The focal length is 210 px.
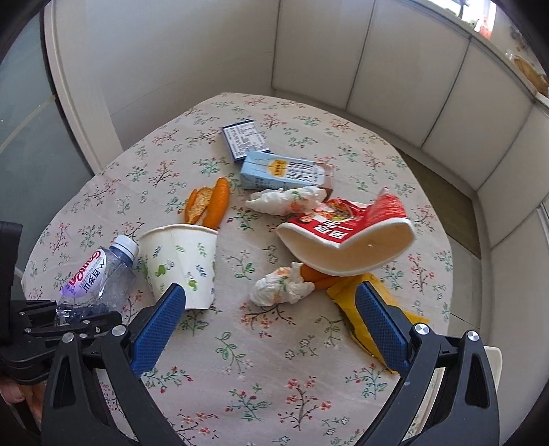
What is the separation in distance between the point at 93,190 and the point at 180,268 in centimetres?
25.8

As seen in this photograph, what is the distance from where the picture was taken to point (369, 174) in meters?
0.322

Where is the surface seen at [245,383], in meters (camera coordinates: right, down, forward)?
(-0.023, 0.146, 0.156)

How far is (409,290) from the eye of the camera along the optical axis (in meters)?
0.217

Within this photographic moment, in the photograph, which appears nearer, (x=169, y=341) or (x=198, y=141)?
(x=169, y=341)

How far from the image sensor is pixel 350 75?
0.689m

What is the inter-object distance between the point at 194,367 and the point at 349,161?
0.365 meters

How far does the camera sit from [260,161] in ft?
0.888

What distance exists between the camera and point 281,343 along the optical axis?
18.1 cm

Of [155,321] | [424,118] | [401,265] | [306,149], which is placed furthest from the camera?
[424,118]

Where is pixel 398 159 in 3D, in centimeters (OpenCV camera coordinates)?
(26.4, -13.8, 36.2)

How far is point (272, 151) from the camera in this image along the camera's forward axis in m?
0.322

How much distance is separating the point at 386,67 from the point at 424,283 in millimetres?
843

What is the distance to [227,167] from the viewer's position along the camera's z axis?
30.5 centimetres

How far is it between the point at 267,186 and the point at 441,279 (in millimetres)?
281

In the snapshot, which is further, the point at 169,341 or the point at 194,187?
the point at 194,187

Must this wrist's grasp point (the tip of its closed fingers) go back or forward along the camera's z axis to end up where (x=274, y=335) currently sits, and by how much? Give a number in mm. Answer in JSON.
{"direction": "forward", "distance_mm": 57}

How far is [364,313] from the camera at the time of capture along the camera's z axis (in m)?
0.096

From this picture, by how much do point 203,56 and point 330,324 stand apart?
2.445ft

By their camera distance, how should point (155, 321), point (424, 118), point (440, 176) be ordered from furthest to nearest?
point (440, 176) > point (424, 118) > point (155, 321)

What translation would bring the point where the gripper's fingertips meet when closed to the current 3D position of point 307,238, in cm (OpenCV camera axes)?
(3.5, -2.5, 7.1)

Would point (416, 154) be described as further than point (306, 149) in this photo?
Yes

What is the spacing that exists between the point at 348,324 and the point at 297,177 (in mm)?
182

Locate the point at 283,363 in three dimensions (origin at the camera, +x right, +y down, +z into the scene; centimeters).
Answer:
(1.3, 12.9, 17.1)

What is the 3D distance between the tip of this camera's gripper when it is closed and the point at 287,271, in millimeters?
68

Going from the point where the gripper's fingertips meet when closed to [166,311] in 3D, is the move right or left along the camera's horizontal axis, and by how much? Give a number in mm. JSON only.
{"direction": "left", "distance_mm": 50}

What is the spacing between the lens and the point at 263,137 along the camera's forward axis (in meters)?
0.339
